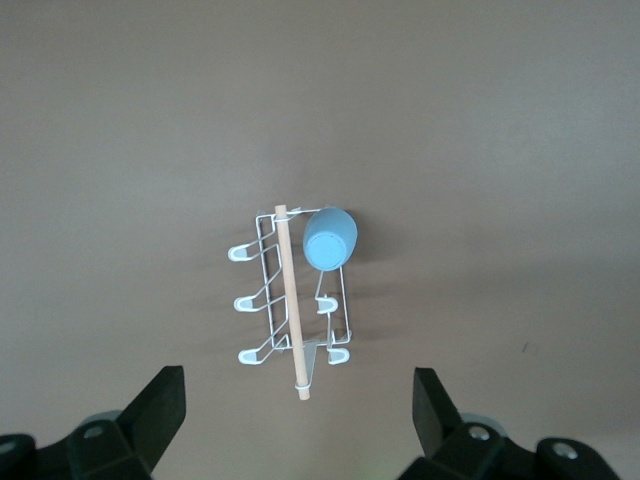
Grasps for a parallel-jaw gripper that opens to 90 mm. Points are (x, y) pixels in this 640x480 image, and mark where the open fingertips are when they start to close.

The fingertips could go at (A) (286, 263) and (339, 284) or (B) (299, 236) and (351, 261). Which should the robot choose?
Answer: B

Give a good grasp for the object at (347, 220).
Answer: [[322, 212], [343, 270]]

